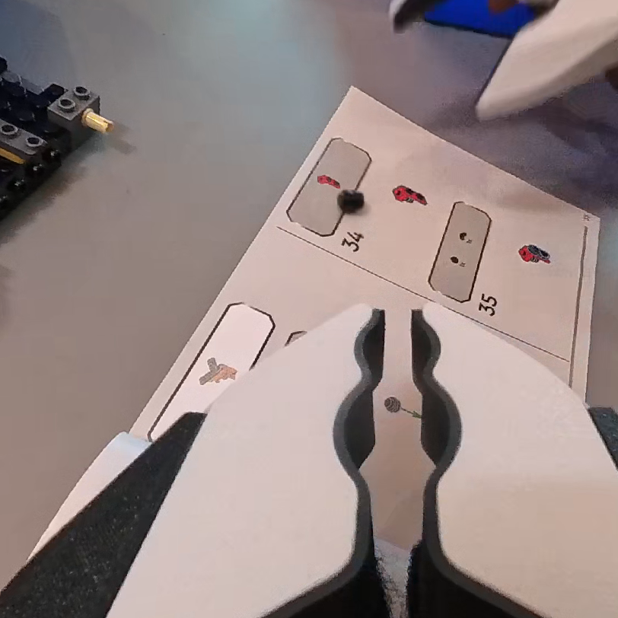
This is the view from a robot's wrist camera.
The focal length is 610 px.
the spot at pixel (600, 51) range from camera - 19 cm
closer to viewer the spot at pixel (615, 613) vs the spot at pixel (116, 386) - The spot at pixel (615, 613)
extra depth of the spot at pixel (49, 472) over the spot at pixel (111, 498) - 7 cm
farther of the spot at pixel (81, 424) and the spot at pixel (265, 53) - The spot at pixel (265, 53)
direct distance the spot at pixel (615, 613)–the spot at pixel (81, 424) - 14 cm
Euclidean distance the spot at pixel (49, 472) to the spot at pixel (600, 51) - 20 cm
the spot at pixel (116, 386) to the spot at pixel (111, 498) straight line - 9 cm
